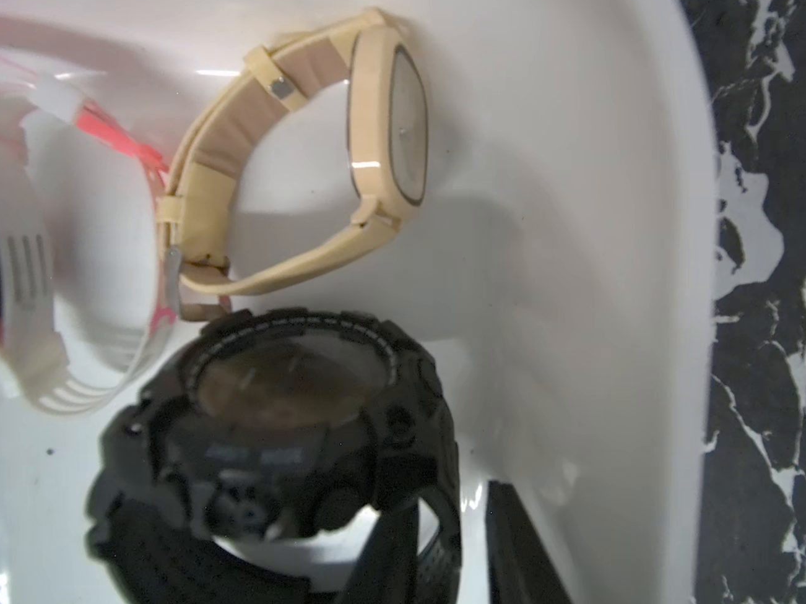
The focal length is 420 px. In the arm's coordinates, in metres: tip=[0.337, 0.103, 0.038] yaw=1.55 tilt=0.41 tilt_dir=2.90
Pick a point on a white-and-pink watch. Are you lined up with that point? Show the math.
White-and-pink watch: pixel (6, 290)
Going straight down, the gripper lands at: (466, 450)
Gap right in the picture ≈ -0.103 m
Gap up in the picture ≈ 0.046 m
Picture right, in the arm's axes = (cos(yaw), sin(yaw)) = (cos(1.55), sin(1.55)) = (0.021, 1.000)
Picture up, in the arm's axes = (-sin(yaw), cos(yaw)) = (-1.000, 0.021)
Move = gap right × picture right + gap up × picture up = -0.103 × (0.021, 1.000) + 0.046 × (-1.000, 0.021) = (-0.048, -0.102) m
Goal = tip + move = (0.337, 0.103) + (-0.048, -0.102) = (0.289, 0.001) m
Distance to move = √((-0.048)² + (-0.102)²) = 0.113 m
Lined up (within 0.02 m)? 0.113 ≥ 0.02, so no
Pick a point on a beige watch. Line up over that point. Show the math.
Beige watch: pixel (387, 124)
Going straight down, the gripper lands at: (466, 450)
Gap right in the picture ≈ -0.020 m
Gap up in the picture ≈ 0.077 m
Picture right, in the arm's axes = (cos(yaw), sin(yaw)) = (cos(1.55), sin(1.55)) = (0.021, 1.000)
Picture up, in the arm's axes = (-sin(yaw), cos(yaw)) = (-1.000, 0.021)
Move = gap right × picture right + gap up × picture up = -0.020 × (0.021, 1.000) + 0.077 × (-1.000, 0.021) = (-0.077, -0.018) m
Goal = tip + move = (0.337, 0.103) + (-0.077, -0.018) = (0.260, 0.085) m
Distance to move = √((-0.077)² + (-0.018)²) = 0.079 m
Lined up to begin with (within 0.02 m)? 0.079 ≥ 0.02, so no
